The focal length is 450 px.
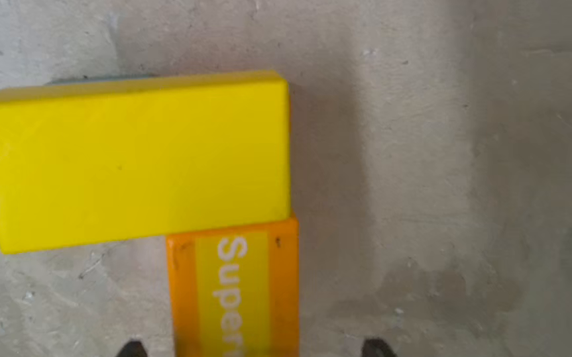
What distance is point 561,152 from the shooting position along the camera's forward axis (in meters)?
0.17

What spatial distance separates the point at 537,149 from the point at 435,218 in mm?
42

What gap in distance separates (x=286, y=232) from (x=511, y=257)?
0.12 m

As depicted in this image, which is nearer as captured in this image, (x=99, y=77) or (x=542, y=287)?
(x=99, y=77)

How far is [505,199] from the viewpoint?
16.6 cm

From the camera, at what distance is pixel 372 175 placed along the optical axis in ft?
0.49

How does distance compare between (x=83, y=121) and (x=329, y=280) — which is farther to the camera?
(x=329, y=280)

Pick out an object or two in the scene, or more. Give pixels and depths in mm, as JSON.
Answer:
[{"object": "yellow block", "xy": [130, 160], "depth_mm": 84}, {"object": "orange block", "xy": [232, 291], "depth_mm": 99}]

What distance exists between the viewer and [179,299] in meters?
0.10

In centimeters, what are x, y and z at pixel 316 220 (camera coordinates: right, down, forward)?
(0.9, 1.2, 15.0)

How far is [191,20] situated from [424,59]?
0.237ft

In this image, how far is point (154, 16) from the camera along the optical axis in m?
0.12

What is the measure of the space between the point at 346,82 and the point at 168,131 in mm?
69

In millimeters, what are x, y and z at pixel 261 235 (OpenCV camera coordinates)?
(-6, 11, 96)

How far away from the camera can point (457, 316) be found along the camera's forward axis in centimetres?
17.9

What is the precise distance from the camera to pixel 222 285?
0.10 meters

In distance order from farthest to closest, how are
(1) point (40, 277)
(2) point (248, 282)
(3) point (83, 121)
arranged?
1. (1) point (40, 277)
2. (2) point (248, 282)
3. (3) point (83, 121)

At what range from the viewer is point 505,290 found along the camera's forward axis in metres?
0.18
